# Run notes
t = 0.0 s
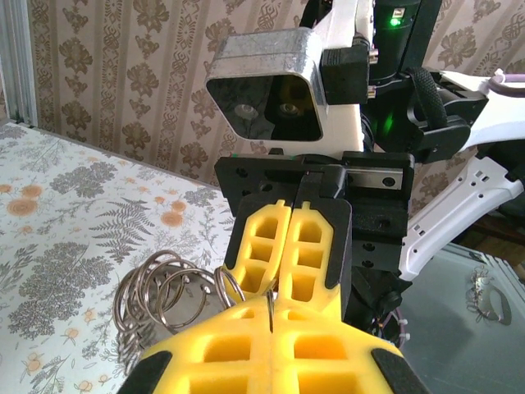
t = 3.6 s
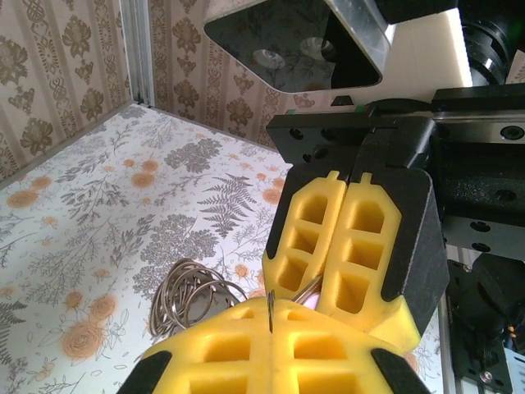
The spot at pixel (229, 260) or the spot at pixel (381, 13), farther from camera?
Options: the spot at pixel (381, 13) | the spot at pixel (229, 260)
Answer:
the spot at pixel (229, 260)
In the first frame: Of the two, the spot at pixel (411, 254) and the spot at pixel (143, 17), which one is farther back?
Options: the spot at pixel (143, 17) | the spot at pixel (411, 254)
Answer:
the spot at pixel (143, 17)
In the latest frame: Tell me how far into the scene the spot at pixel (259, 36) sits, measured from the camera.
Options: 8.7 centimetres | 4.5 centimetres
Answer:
8.7 centimetres
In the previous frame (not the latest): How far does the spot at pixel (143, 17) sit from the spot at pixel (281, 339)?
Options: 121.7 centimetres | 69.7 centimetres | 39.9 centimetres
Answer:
69.7 centimetres
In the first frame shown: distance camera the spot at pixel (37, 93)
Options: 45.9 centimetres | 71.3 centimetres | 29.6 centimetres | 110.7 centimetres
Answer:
71.3 centimetres
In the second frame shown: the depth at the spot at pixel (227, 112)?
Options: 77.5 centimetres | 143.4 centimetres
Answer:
77.5 centimetres
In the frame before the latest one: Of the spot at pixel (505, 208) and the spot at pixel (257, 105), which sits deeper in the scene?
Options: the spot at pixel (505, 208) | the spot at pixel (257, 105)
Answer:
the spot at pixel (505, 208)
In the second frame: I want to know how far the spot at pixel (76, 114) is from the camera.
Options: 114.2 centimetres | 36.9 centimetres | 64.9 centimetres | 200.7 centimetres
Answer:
64.9 centimetres
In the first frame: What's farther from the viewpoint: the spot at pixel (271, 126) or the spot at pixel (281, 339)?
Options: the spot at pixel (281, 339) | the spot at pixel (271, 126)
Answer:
the spot at pixel (271, 126)
